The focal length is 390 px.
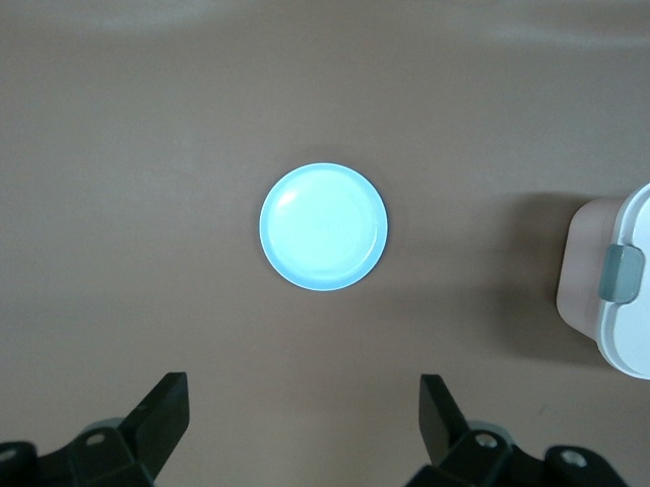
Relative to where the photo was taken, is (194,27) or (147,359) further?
(147,359)

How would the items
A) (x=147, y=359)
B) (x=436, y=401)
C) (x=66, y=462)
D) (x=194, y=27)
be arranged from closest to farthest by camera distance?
1. (x=66, y=462)
2. (x=436, y=401)
3. (x=194, y=27)
4. (x=147, y=359)

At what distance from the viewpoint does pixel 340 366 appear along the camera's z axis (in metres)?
0.61

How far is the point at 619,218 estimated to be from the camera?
448mm

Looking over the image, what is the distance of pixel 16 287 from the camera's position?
1.970 ft

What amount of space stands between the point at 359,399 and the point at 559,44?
607 mm

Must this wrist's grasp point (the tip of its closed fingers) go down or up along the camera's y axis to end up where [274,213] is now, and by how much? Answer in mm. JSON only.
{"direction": "up", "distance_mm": 113}

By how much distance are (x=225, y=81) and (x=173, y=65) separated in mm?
80

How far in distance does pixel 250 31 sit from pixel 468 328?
54.8 centimetres

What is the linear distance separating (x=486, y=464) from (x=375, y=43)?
58.5cm

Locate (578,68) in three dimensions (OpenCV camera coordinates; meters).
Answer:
(0.364, -0.261, 0.567)

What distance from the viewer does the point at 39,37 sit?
565mm

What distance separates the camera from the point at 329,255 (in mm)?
589

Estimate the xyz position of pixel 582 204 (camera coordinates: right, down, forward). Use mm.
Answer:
(382, -65, 587)

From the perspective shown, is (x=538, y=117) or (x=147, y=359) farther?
(x=147, y=359)

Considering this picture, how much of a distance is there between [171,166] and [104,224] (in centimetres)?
13.6

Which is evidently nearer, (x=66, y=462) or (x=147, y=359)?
(x=66, y=462)

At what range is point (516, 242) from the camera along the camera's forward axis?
0.59 m

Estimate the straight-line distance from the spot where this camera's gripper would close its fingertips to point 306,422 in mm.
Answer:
505

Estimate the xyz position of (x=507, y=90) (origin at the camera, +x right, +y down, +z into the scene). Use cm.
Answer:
(26.1, -23.0, 57.1)

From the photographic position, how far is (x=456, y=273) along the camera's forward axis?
597 millimetres

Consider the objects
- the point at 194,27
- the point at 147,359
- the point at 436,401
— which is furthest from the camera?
the point at 147,359

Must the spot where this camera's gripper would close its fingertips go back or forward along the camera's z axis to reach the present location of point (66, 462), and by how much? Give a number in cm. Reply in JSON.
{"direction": "back", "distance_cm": 6.4}

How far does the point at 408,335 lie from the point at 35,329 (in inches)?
22.85

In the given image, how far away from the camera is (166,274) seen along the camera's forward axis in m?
0.60

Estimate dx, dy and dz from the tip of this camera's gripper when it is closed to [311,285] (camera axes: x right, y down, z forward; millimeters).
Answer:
(-15, -6, 421)

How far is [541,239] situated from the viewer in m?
0.59
